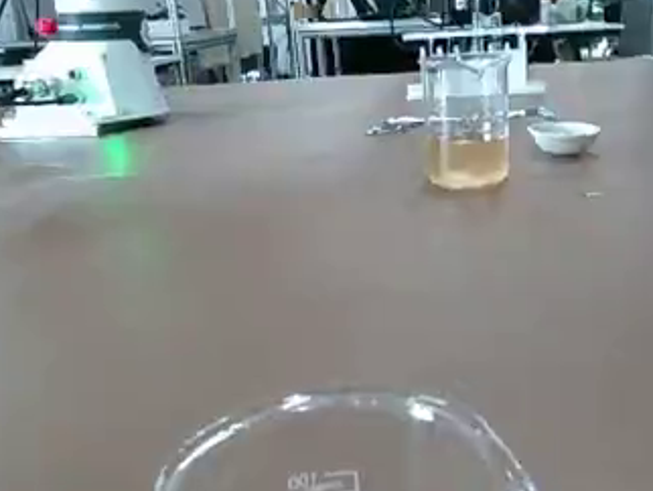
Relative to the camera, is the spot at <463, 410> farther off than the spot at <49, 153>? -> Nope.
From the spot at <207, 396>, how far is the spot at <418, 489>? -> About 177 mm.
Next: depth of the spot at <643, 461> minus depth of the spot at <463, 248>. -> About -247 mm.
